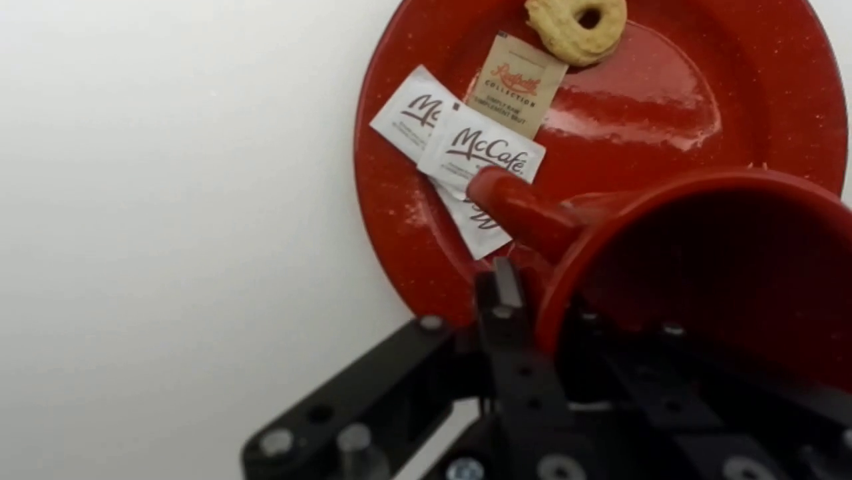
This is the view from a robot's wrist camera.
Prompt: Determine whether the tan packet is wider than 7 centimeters.
a) Yes b) No
Response: b

Prompt: How far apart are the tan packet at (516,87) and the red plate at (392,226) in real space, point to point?
a) 51.5 centimeters b) 10.2 centimeters c) 17.4 centimeters d) 30.0 centimeters
Response: b

Prompt: What depth would a depth sensor at the camera report for the red plate?
a) 91.5 centimeters b) 48.8 centimeters c) 13.9 centimeters d) 26.1 centimeters
Response: d

